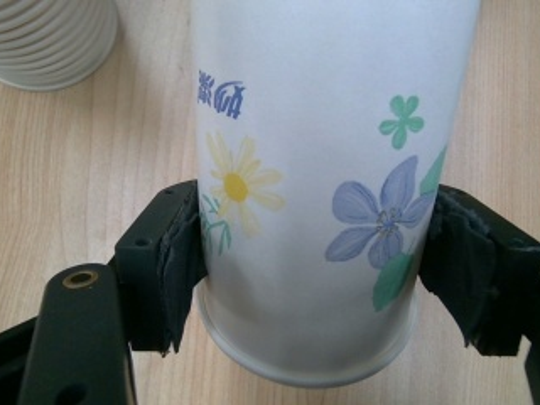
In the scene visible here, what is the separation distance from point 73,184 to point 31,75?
5.1 cm

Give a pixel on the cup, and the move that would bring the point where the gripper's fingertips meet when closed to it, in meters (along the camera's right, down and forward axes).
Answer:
(311, 169), offset (-0.003, -0.008, -0.045)

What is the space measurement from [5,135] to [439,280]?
0.637ft

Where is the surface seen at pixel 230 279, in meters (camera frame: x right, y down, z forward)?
(-0.009, 0.018, 0.085)

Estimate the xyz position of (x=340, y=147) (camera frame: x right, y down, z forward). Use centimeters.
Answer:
(1.2, -1.0, 6.4)

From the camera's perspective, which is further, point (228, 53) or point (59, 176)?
point (59, 176)

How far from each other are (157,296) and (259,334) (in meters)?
0.032

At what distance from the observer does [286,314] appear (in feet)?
0.266

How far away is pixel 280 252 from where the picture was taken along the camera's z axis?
7.5 cm

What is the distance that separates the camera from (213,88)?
7.0cm

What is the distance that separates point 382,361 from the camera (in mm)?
93

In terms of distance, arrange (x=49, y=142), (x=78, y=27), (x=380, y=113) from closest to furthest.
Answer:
(x=380, y=113)
(x=78, y=27)
(x=49, y=142)

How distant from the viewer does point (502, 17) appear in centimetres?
20.6

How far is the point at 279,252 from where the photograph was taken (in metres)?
0.075

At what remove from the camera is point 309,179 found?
0.067 m

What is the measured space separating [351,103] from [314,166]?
0.041ft

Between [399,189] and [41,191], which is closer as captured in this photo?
[399,189]

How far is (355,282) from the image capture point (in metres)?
0.077
